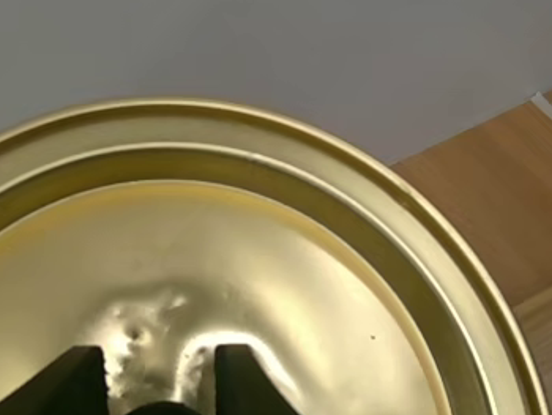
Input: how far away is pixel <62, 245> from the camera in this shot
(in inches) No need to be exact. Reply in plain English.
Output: In this image, the depth of pixel <62, 245> is roughly 6 inches.
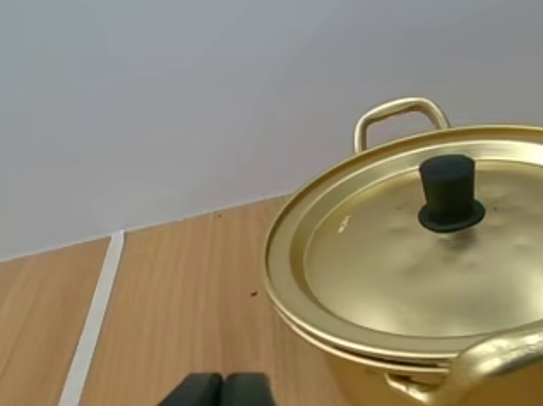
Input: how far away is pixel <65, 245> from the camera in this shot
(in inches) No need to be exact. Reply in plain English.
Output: In this image, the depth of pixel <65, 245> is roughly 21 inches.
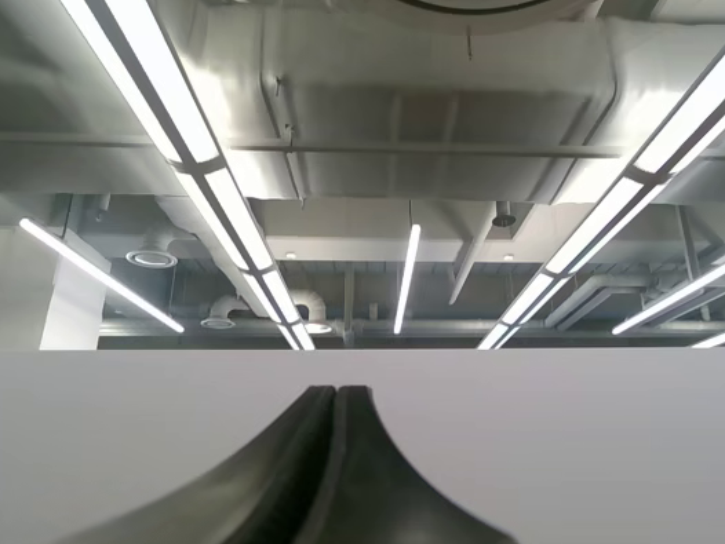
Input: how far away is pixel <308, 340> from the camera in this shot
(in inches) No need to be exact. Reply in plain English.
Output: In this image, the depth of pixel <308, 340> is roughly 183 inches.
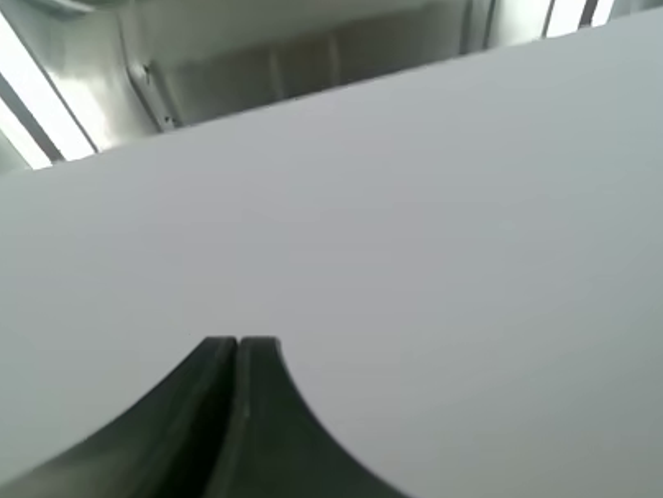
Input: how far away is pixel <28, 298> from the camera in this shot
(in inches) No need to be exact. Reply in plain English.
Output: In this image, the depth of pixel <28, 298> is roughly 24 inches.
